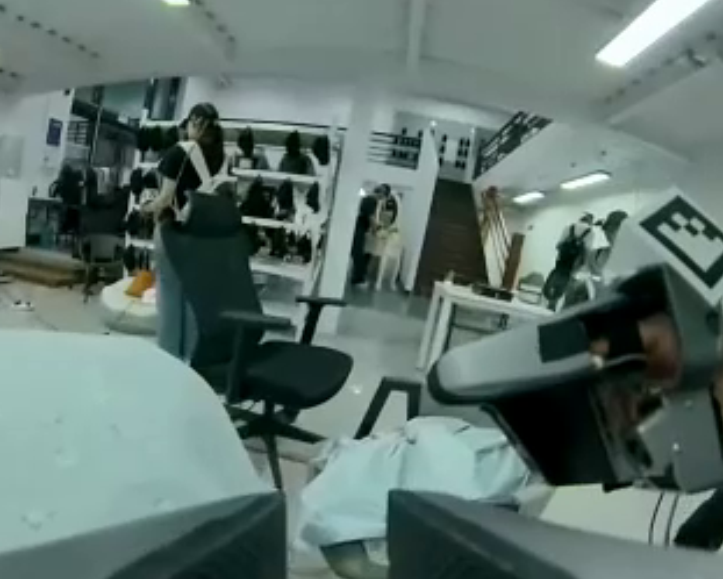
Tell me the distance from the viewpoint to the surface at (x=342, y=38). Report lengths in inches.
About 117.9 in.
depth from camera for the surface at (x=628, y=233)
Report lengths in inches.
About 6.5 in.
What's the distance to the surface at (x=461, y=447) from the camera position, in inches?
About 28.3 in.
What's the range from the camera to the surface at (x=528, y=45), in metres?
About 2.504 m.
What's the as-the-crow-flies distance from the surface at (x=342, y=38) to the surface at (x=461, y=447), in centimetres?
About 359.5 cm.
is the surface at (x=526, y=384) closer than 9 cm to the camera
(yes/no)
No.
